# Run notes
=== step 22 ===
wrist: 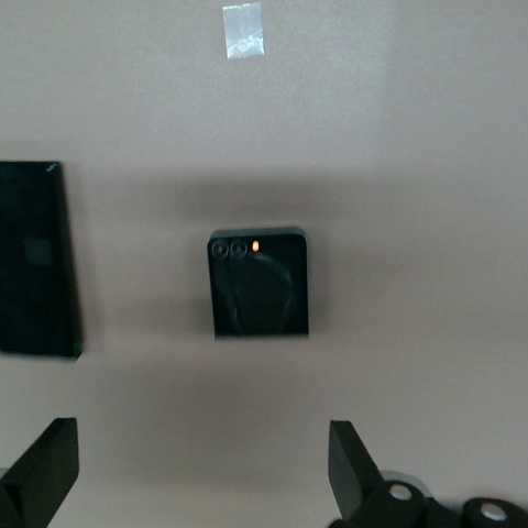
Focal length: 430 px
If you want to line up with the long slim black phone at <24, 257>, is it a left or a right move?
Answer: Left
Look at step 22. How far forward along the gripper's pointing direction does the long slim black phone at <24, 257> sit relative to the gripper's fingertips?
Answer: About 164mm
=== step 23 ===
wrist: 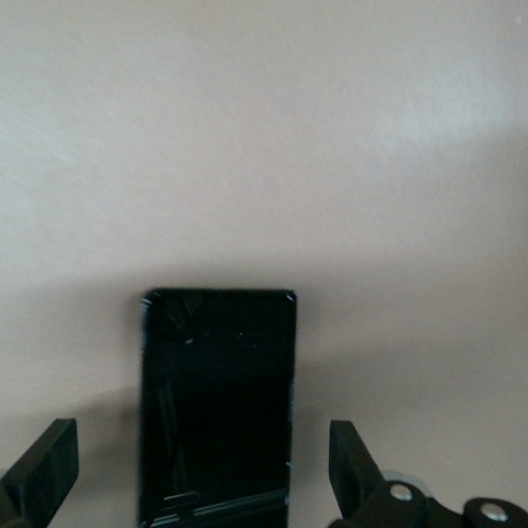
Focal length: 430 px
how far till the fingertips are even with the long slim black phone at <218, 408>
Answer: About 13mm
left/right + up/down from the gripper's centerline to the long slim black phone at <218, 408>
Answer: 5mm to the right and 3mm up
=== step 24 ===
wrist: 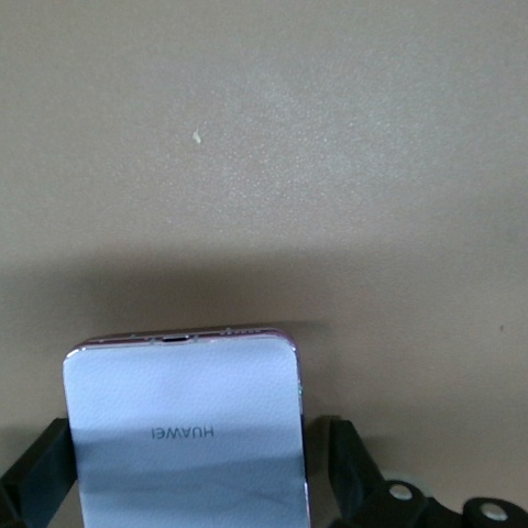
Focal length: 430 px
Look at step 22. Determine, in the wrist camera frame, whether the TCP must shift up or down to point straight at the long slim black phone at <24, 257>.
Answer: Up
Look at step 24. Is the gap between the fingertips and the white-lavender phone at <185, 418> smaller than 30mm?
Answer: No
